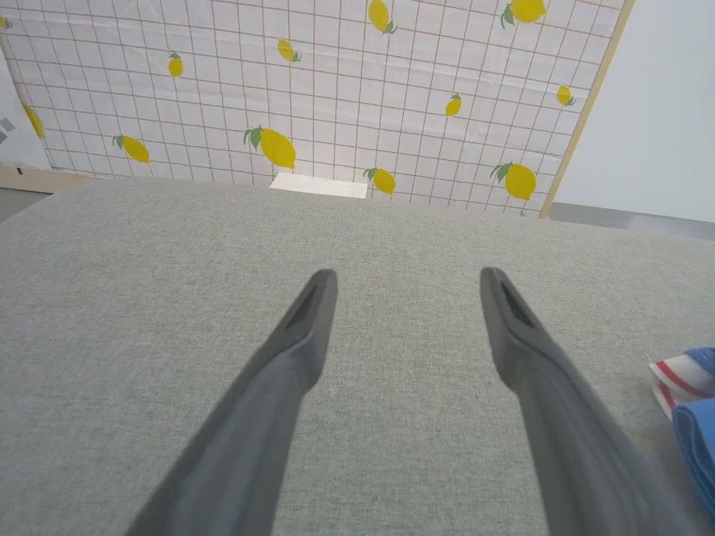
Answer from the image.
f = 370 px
the point at (579, 272) depth from viewpoint	29.7 cm
lens-to-point at (194, 38) distance	73.0 cm
which nearer the point at (188, 122) vs the point at (654, 251)	the point at (654, 251)
measured depth of the point at (642, 489)	4.7 cm
the point at (164, 429) camera range	17.8 cm
the point at (667, 439) camera depth	17.8 cm
d(the point at (188, 122), the point at (667, 439))	96.5 cm
